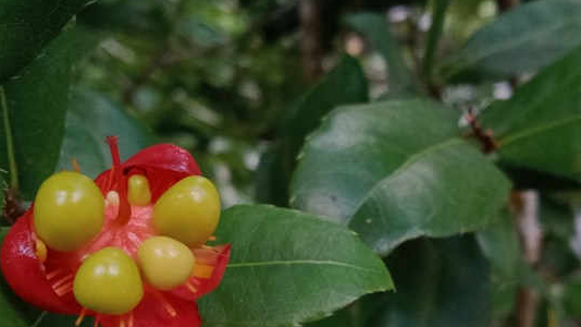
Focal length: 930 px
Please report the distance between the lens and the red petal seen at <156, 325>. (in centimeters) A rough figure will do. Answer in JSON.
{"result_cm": 11}
